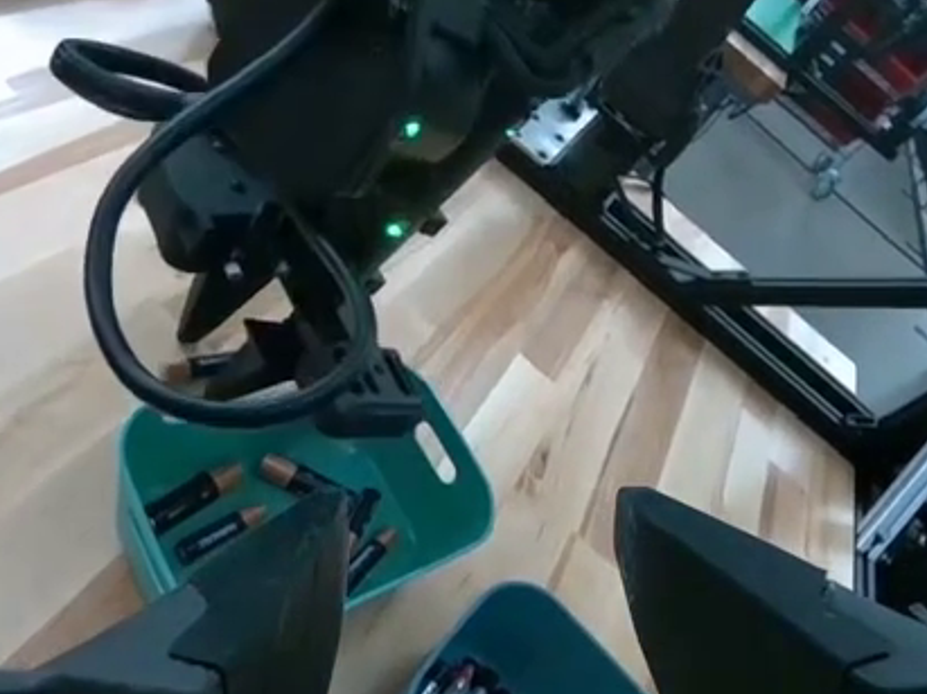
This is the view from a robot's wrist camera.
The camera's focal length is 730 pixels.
fingertips to the teal tray near (x=434, y=510) under 0.48 m? Reply YES or NO. YES.
